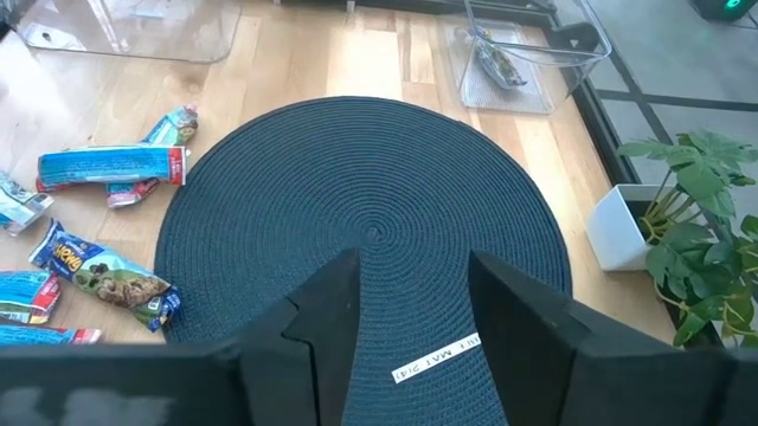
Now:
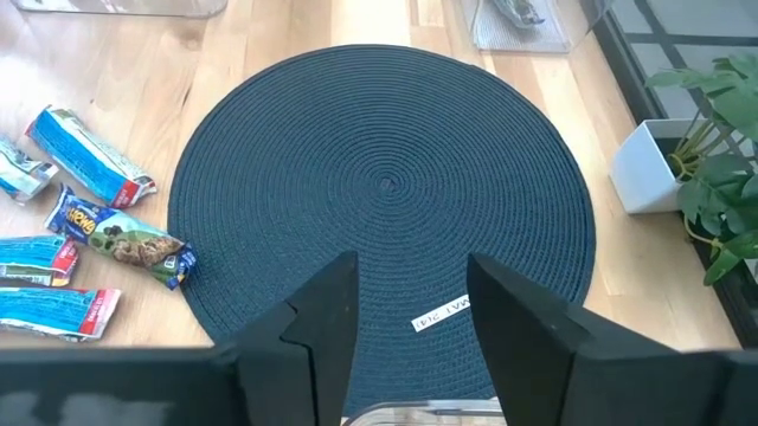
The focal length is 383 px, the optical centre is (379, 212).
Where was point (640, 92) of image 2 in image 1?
[614, 157]
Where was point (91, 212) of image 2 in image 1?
[79, 249]
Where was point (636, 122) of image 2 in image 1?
[611, 184]
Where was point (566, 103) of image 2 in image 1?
[546, 162]
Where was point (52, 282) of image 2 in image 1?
[30, 319]
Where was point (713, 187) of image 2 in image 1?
[678, 253]
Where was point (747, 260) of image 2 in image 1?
[715, 322]
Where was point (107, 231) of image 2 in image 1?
[93, 269]
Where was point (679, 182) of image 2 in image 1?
[648, 245]
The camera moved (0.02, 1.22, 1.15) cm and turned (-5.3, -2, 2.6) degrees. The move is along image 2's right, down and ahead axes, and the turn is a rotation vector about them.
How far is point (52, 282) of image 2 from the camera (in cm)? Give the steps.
Same point in image 1: (30, 319)
Lens distortion: small
With the camera's turn undone = (30, 319) rotated by (5.3, 2, -2.6) degrees = (65, 294)
Shift in x = 65 - 52 = 13 px
Pixels from centre = 65 - 379 = -314 px
Depth = (focal length * move right - pixels from centre * move ahead) / shift = (383 * 0.02 - (-314) * 1.15) / 13 = (7.66 - (-361.1)) / 13 = 368.76 / 13 = 28.4 cm
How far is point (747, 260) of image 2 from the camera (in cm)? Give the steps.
Same point in image 1: (715, 322)
Lens distortion: small
With the camera's turn undone = (715, 322) rotated by (5.3, 2, -2.6) degrees = (736, 272)
Shift in y = 272 - 260 = 12 px
Pixels from centre = 272 - 212 = 60 px
Depth = (focal length * move down - pixels from centre * move ahead) / shift = (383 * 1.22 - 60 * 1.15) / 12 = (467.26 - 69) / 12 = 398.26 / 12 = 33.2 cm
